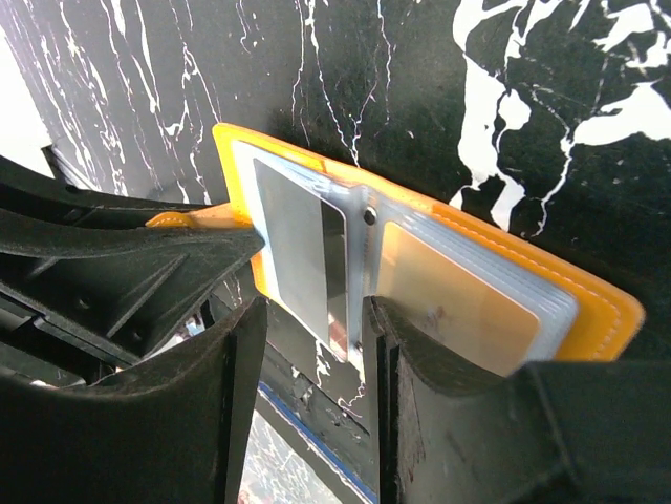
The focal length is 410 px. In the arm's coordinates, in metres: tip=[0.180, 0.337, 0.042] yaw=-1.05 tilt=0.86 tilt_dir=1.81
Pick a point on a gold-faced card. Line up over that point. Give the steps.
Gold-faced card: at (461, 309)
Spot straight below the gripper: (343, 283)
Error right in the picture ≈ 0.047 m
Error up in the picture ≈ 0.024 m, ignoring height (the point only appears below the landing spot because of the viewpoint)
Picture right, in the arm's axes = (cos(yaw), sin(yaw)) = (cos(-1.05), sin(-1.05)) = (0.498, -0.867)
Picture up, in the arm's axes = (-sin(yaw), cos(yaw)) = (0.867, 0.498)
Move = error right × picture right + error up × picture up = 0.047 × (0.498, -0.867) + 0.024 × (0.867, 0.498) = (0.044, -0.029) m
New position = tip + move = (0.180, 0.337) + (0.044, -0.029) = (0.224, 0.308) m
Length of the move = √(0.044² + (-0.029)²) = 0.053 m
Lined up to begin with (within 0.02 m)? 0.053 ≥ 0.02, so no
